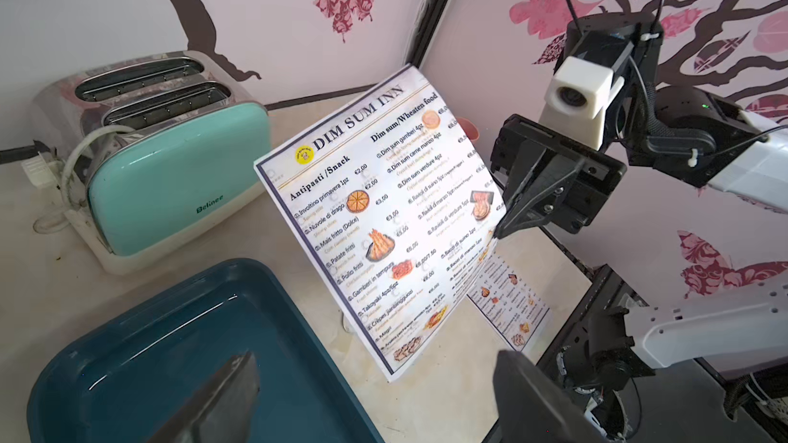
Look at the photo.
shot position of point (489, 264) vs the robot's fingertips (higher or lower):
higher
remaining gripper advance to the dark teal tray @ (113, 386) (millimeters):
174
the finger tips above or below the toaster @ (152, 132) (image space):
below
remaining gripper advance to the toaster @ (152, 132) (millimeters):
302
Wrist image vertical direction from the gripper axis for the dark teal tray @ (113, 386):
down
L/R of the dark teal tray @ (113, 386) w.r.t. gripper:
left
